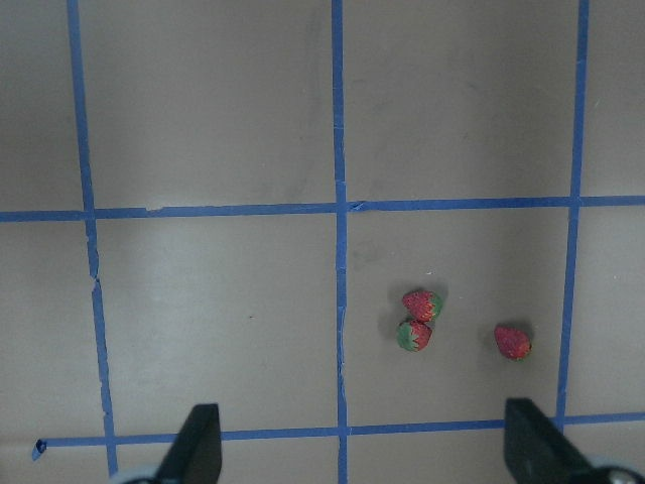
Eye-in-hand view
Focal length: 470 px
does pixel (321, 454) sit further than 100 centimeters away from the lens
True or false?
False
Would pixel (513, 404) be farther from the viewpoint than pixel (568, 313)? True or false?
False
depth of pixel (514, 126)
~45.6 centimeters
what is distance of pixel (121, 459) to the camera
~49.4 centimeters
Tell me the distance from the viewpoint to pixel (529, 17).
~44.0 centimeters
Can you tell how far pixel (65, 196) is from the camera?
~44.7 centimeters
